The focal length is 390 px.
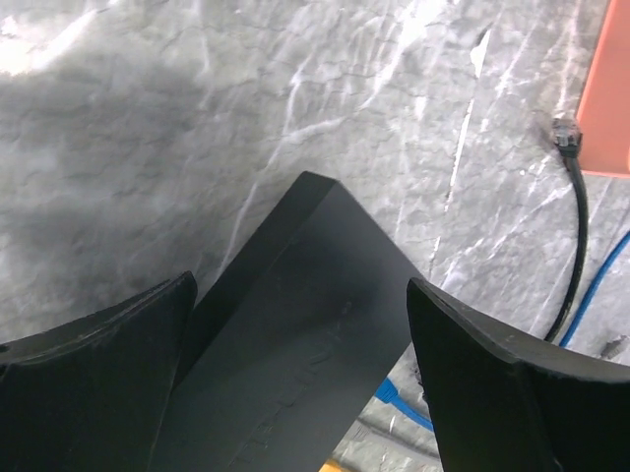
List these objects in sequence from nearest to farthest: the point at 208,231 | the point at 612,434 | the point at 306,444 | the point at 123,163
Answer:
the point at 612,434
the point at 123,163
the point at 208,231
the point at 306,444

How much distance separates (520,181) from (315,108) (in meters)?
0.17

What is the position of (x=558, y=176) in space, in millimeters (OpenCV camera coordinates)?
(179, -45, 279)

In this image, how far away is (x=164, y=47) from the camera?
12.5cm

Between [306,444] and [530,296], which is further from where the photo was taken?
[530,296]

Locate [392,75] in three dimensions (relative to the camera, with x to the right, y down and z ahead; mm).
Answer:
(36, -75, 176)

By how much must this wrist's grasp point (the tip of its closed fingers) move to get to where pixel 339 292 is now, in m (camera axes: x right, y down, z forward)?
(0.017, 0.005, 0.014)

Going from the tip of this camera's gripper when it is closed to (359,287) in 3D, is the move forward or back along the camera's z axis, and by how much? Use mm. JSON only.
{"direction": "forward", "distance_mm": 20}

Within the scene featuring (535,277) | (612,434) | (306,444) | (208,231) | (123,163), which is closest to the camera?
(612,434)

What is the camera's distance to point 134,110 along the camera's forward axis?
12.6 cm

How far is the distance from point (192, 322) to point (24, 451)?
8.6 cm

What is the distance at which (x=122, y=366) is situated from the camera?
0.313 ft

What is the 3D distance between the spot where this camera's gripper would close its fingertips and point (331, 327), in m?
0.03

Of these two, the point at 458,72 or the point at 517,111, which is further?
the point at 517,111

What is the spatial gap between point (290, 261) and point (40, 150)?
8.7 centimetres

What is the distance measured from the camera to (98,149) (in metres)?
0.12

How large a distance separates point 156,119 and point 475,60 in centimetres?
16.5

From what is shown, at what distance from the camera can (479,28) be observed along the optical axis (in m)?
0.20

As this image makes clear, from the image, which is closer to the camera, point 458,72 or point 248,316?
point 248,316

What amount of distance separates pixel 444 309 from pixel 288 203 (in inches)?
3.03

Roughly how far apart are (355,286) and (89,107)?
0.12 meters

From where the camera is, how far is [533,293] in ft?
1.02

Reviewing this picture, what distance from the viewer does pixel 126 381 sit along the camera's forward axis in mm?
97

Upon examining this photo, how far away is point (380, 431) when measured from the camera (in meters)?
0.25

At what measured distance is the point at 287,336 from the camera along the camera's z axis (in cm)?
15.5

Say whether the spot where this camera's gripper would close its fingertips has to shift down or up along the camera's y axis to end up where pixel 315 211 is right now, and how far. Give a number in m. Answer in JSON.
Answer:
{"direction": "up", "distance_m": 0.028}

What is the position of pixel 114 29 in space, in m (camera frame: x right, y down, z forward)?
(-0.061, -0.064, 0.117)
